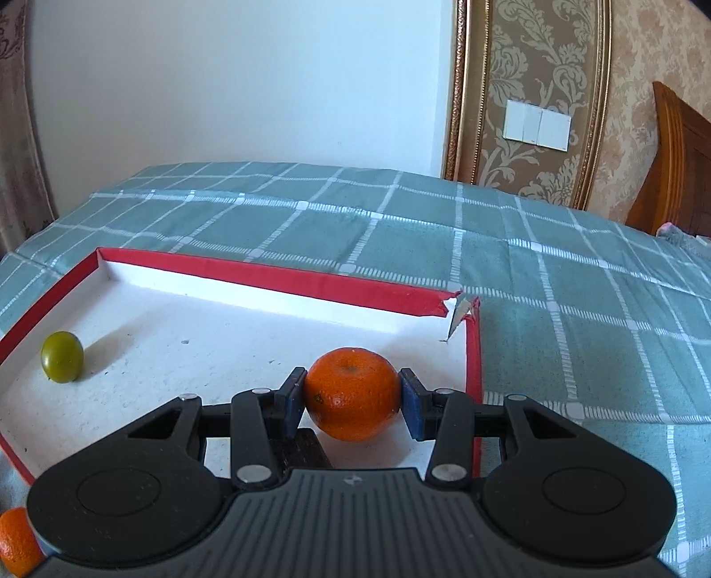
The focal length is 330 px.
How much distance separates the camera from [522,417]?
74 mm

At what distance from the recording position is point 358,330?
211 millimetres

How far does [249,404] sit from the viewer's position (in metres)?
0.085

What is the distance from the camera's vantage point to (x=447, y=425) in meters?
0.075

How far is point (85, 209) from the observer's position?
42.4 cm

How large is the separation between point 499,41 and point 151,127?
0.840 m

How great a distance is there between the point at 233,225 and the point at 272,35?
53.3 cm

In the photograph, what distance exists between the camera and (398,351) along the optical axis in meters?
0.198

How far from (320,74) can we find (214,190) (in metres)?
0.392

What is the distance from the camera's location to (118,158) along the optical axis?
70.1cm

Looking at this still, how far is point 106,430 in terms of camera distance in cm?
14.2

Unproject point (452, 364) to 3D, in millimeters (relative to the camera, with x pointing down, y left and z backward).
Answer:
(40, -59, -189)

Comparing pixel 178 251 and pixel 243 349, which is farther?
pixel 178 251

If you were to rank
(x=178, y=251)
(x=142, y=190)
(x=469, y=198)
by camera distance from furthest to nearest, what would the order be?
(x=142, y=190) > (x=469, y=198) > (x=178, y=251)

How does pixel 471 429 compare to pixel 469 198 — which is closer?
pixel 471 429

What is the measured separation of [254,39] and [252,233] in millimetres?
561

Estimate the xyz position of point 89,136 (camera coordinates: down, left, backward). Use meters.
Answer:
(-0.461, 0.762, -0.646)

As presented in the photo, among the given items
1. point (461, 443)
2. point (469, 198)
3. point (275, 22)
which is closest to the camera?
point (461, 443)

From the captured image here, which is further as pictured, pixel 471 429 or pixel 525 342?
pixel 525 342

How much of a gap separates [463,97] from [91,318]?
2.254 ft

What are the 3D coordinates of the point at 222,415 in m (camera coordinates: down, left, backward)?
(0.035, 0.038, -0.087)

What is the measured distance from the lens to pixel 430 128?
675mm

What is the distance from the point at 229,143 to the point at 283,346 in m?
0.688
